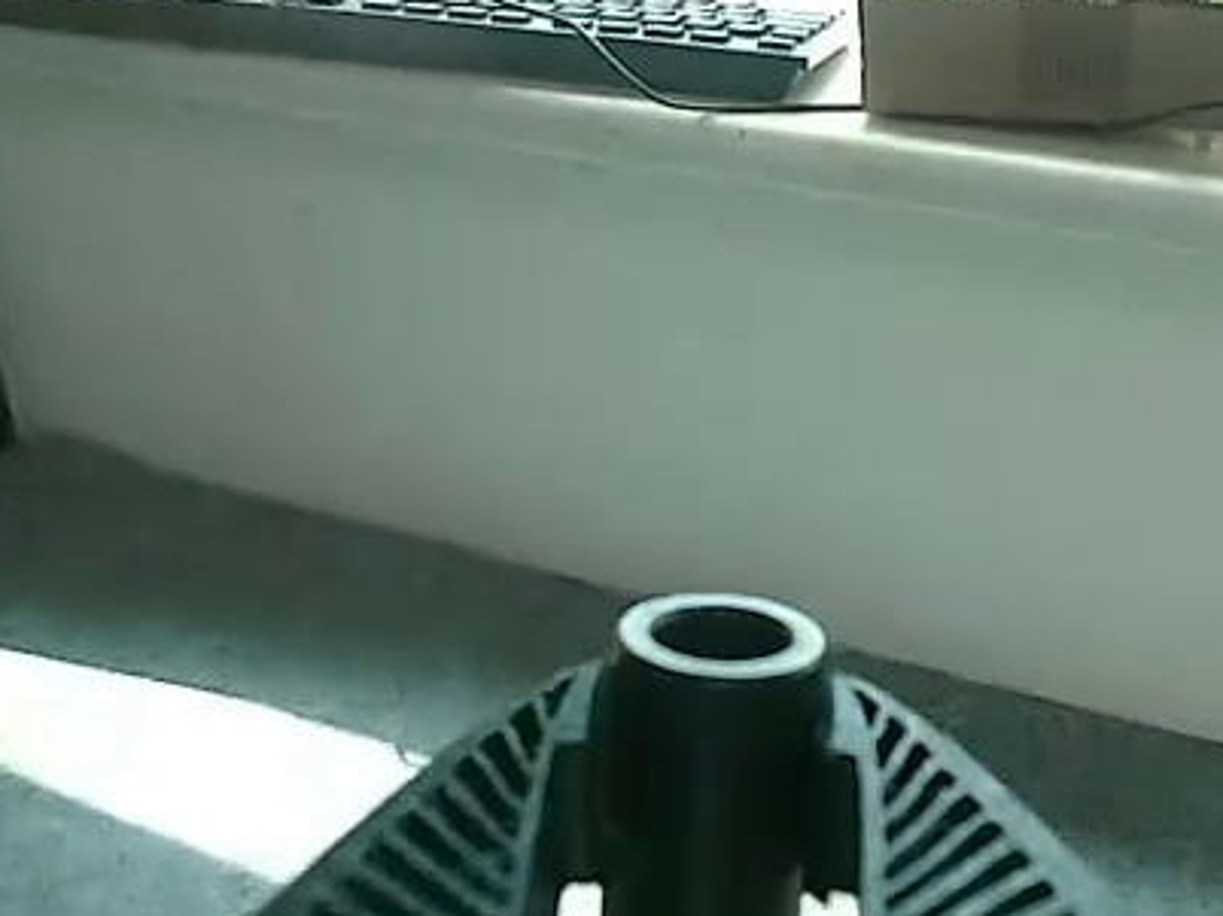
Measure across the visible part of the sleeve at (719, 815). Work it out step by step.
True size: about 1.9 cm
Edge pixels: (591, 826), (824, 807)
Apparent size = sqrt((824 - 591)^2 + (826 - 807)^2) = 234 px
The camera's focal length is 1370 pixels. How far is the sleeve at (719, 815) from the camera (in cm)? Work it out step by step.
Distance from the camera = focal length * true size / apparent size = 1370 * 1.9 / 234 = 11.1 cm
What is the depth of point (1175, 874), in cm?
53.0
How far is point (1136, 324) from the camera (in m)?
0.55
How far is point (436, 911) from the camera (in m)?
0.09
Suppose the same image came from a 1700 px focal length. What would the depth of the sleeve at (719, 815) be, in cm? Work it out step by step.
Distance from the camera = focal length * true size / apparent size = 1700 * 1.9 / 234 = 13.8 cm
